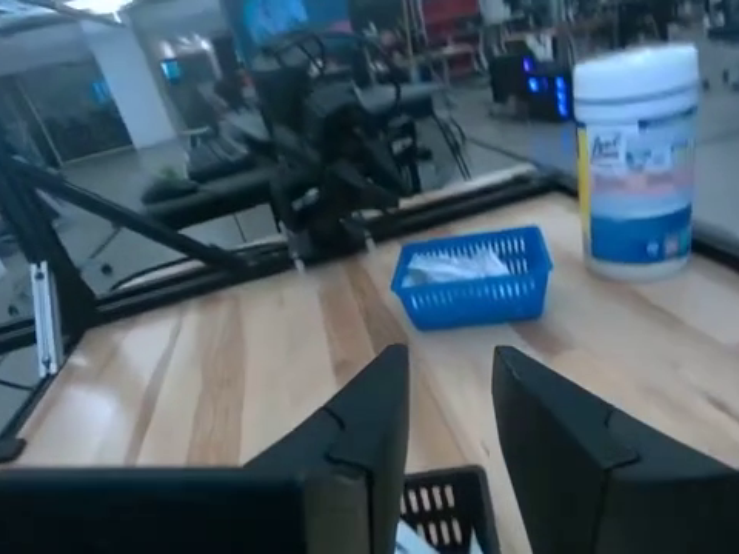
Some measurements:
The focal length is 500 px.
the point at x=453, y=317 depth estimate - 48.0 cm
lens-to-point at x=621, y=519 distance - 5.3 cm
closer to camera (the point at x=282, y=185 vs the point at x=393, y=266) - the point at x=282, y=185
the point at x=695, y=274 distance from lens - 47.5 cm
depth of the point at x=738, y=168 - 261.7 cm
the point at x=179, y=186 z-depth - 107.7 cm
